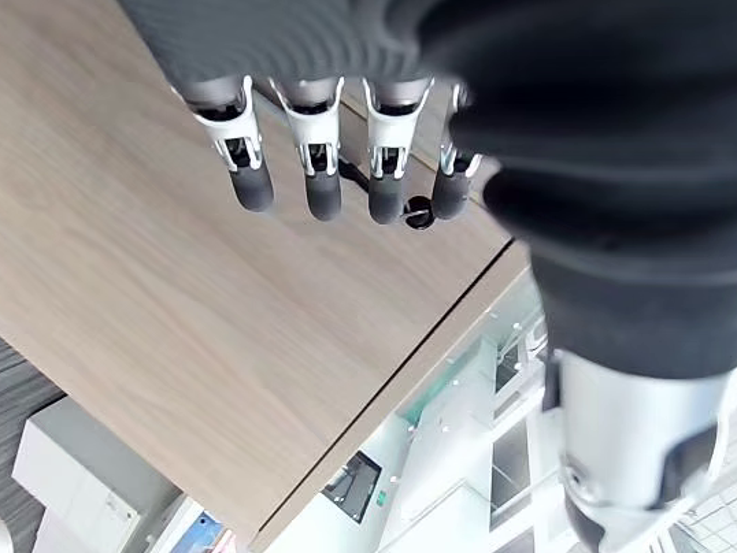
the spot at pixel column 352, row 404 depth value: 38.4 centimeters
distance from camera to the spot at pixel column 263, row 370: 40.9 centimeters
the spot at pixel column 332, row 304 observed depth: 35.7 centimeters
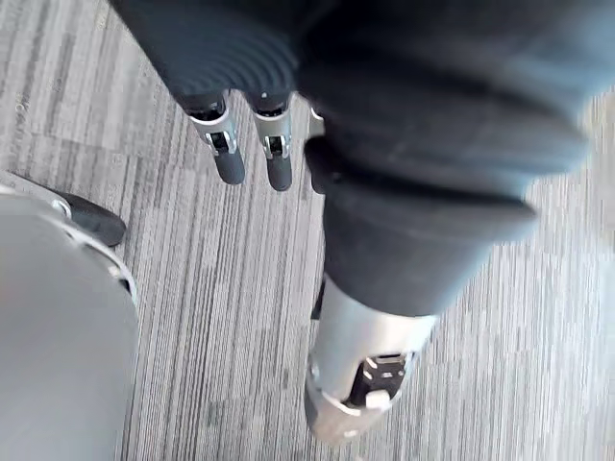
the spot at pixel column 84, row 157 depth value: 48.3 centimeters
distance from camera to the spot at pixel column 134, row 86: 51.6 centimeters
the spot at pixel column 236, row 167 observed depth: 18.4 centimeters
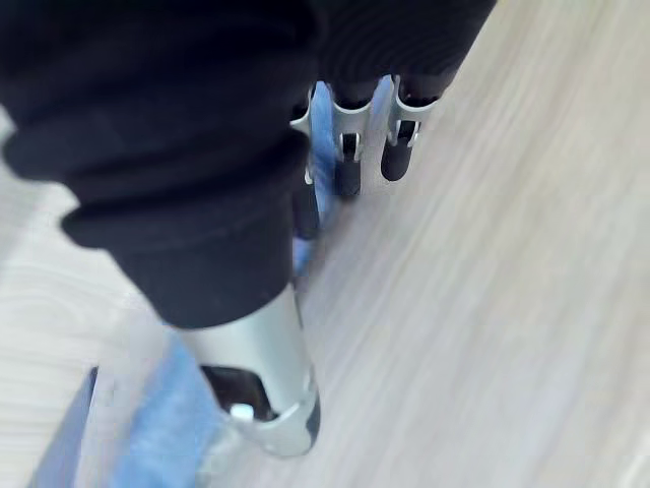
the spot at pixel column 192, row 379 depth value: 15.3 centimeters
distance from camera to the spot at pixel column 253, row 343: 6.2 centimeters
the spot at pixel column 187, row 455 observed depth: 15.1 centimeters
